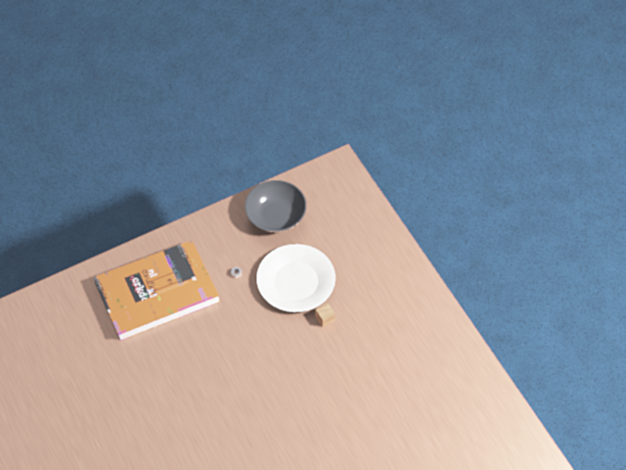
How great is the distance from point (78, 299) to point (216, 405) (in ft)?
1.209

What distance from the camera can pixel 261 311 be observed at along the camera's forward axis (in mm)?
2810

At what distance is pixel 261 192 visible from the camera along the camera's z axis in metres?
2.940

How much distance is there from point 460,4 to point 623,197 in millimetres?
774

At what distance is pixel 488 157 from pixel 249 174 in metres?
0.638

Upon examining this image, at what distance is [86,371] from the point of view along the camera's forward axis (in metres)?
2.738

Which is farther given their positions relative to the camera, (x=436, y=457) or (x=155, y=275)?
(x=155, y=275)

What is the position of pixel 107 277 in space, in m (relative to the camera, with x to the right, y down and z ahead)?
(-0.411, 0.085, 2.825)

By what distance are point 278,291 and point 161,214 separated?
91.8cm

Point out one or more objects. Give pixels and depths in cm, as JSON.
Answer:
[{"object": "bowl", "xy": [276, 206], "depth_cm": 294.0}, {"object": "plate", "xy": [295, 277], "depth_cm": 284.8}]

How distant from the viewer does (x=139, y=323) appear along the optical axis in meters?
2.769

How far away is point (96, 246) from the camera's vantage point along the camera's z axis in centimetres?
362.2

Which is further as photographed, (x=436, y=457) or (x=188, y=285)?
(x=188, y=285)

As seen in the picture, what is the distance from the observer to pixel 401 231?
2912 mm

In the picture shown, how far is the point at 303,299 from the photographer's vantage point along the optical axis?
2.820m

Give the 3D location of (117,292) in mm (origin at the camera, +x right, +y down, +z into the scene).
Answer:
(-387, 114, 2807)

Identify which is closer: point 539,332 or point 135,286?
point 135,286

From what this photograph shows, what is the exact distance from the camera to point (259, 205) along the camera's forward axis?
9.637 ft
